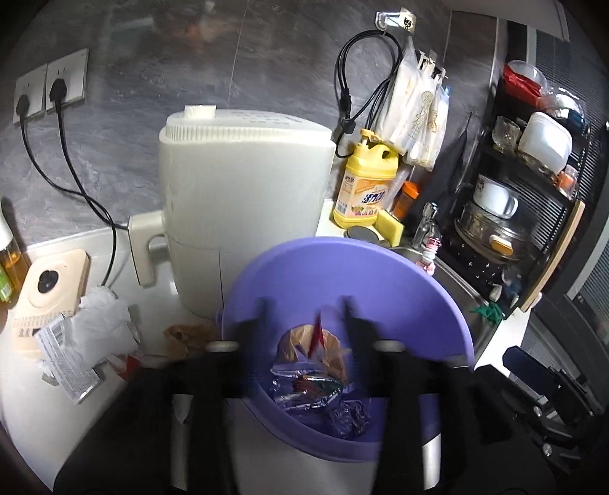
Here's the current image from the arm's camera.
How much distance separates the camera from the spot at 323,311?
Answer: about 25.9 centimeters
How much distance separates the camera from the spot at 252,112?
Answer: about 29.4 centimeters
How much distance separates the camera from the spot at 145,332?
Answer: about 25.7 centimeters
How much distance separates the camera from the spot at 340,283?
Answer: about 24.7 centimeters
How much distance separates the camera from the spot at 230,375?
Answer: about 7.1 centimeters
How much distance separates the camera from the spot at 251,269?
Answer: about 17.3 centimeters
